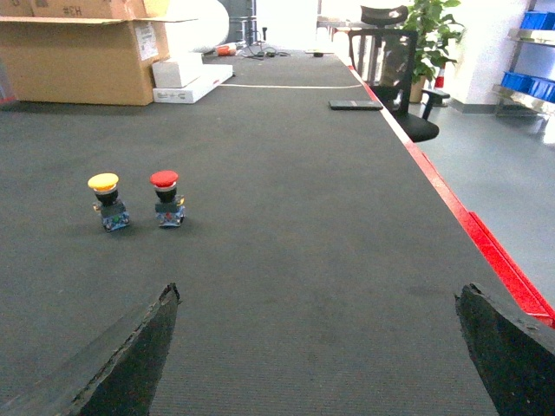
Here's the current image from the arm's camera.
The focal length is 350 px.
Q: What's nearer the camera in this picture, the spot at (x=166, y=113) or the spot at (x=447, y=276)?
A: spot at (x=447, y=276)
Q: Determine whether the red edge strip at pixel (x=499, y=261) is located at a distance greater than 700 mm from the camera.
A: no
Q: From where this photo was taken, how far away is the spot at (x=173, y=301)? Measure in millimetres. A rough figure will do. Digits only.
A: 98
Q: Tell me how far it is between the spot at (x=81, y=224) and the red edge strip at pixel (x=499, y=261). Measure in millimetres. A rough figure will do. Digits only.
A: 599
